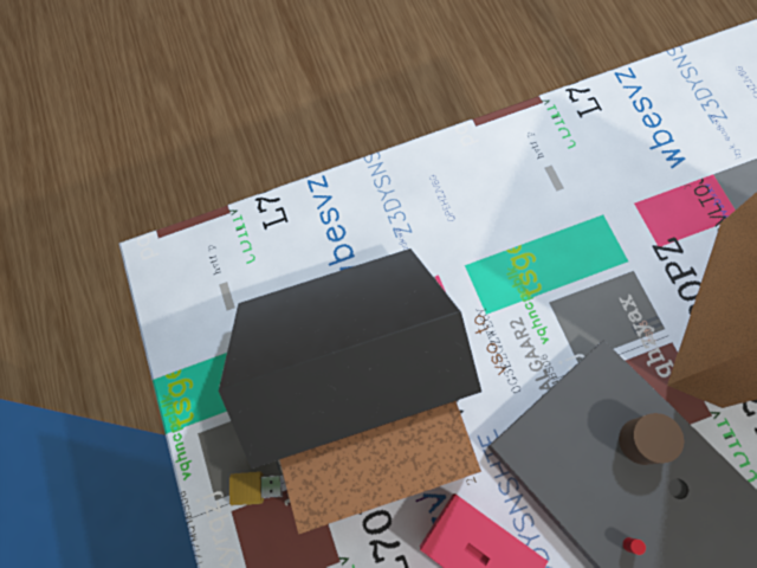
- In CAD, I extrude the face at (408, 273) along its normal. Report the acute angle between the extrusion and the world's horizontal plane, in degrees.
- 38 deg
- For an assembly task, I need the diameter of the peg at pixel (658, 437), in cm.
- 2.7 centimetres
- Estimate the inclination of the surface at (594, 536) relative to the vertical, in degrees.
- 90 deg
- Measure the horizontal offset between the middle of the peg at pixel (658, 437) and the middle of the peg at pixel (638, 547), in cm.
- 5.8 centimetres
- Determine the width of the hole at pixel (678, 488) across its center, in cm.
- 1.1 centimetres
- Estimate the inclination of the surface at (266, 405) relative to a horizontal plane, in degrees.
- 38 deg
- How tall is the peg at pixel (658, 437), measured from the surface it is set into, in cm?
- 2.6 centimetres
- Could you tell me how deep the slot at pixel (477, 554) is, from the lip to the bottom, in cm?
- 0.5 centimetres
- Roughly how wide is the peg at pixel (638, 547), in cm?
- 0.8 centimetres
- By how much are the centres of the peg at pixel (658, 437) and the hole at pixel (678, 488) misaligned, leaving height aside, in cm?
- 3.2 centimetres
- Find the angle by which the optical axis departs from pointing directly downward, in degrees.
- 19 deg
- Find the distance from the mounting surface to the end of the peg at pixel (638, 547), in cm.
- 1.4 centimetres
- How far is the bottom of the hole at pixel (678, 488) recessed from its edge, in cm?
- 0.4 centimetres
